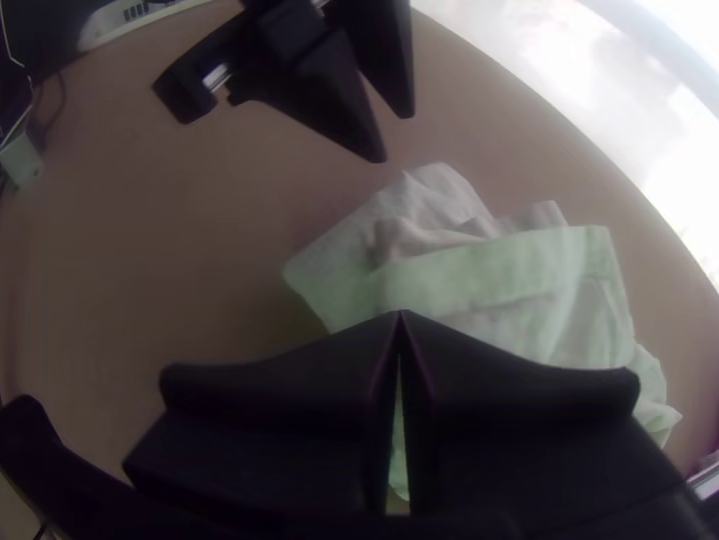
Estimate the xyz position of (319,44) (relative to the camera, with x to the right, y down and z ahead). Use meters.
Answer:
(-0.017, -0.082, 0.106)

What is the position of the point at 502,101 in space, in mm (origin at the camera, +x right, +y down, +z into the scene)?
(182, -216, 376)

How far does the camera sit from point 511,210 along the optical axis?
0.296 m

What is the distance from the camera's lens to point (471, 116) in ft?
1.161

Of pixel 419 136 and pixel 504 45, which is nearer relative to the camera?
pixel 419 136

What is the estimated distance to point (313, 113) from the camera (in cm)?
13.5

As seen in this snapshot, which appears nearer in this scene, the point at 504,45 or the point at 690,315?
the point at 690,315

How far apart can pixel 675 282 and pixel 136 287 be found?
1.808 feet

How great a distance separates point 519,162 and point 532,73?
289 mm

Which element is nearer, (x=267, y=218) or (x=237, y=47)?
(x=237, y=47)

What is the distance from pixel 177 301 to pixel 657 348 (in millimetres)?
436

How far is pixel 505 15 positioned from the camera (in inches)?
17.57

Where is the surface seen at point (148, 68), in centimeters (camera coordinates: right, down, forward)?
(-31.9, -27.2, 36.2)

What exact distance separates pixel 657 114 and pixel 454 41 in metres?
0.353

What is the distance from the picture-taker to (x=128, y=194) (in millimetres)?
273

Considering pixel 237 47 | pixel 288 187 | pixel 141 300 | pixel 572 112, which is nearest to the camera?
pixel 237 47

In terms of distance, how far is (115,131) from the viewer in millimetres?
306

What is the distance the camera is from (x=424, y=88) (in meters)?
0.370

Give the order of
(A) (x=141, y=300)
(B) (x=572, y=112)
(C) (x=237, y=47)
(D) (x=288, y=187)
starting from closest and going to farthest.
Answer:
(C) (x=237, y=47) → (A) (x=141, y=300) → (D) (x=288, y=187) → (B) (x=572, y=112)

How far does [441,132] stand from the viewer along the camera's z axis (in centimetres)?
33.6

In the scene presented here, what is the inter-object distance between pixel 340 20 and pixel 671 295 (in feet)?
1.374

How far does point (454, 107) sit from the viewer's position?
0.358 m

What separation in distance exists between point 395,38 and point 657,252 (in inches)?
14.98
